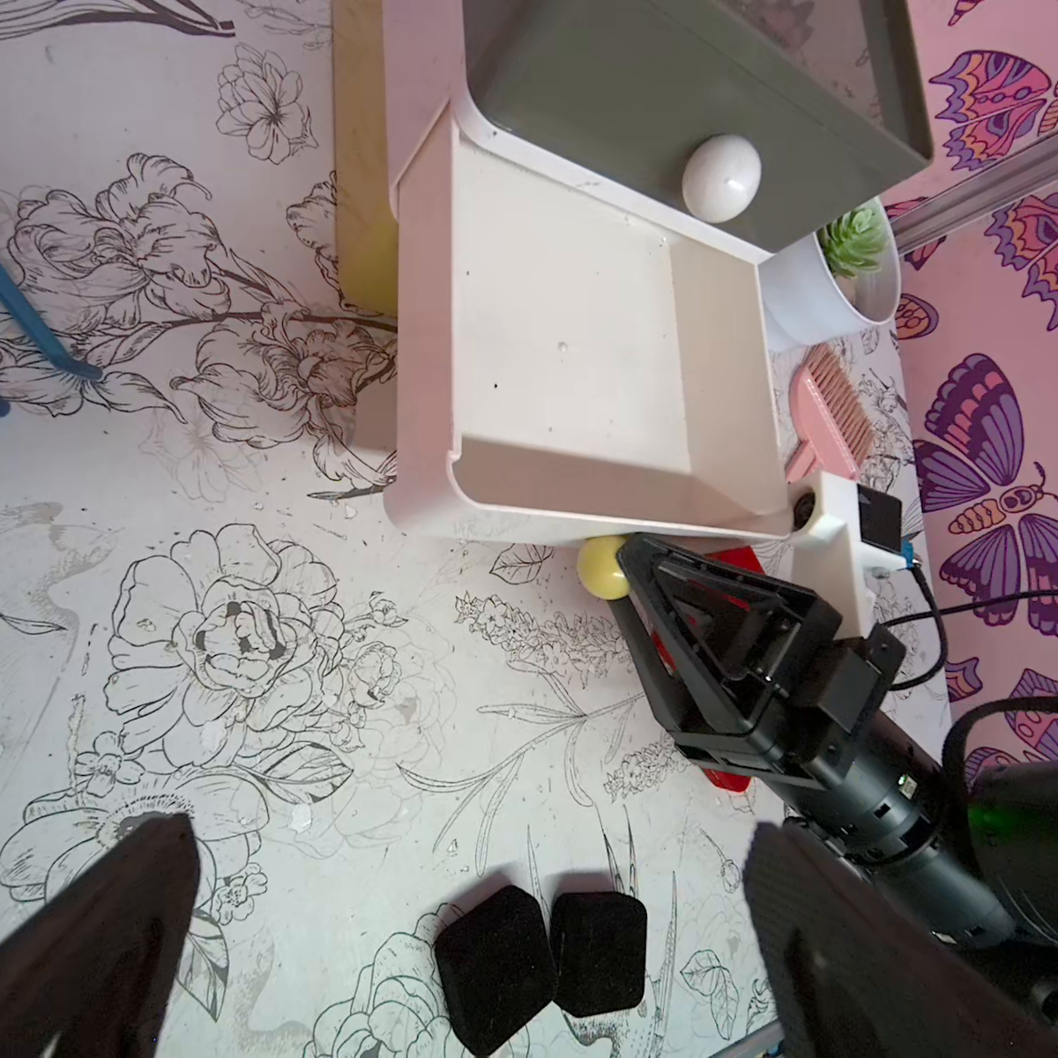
* **the white knob z-depth:** 8.9 in
* **the white knob aperture needed:** 1.1 in
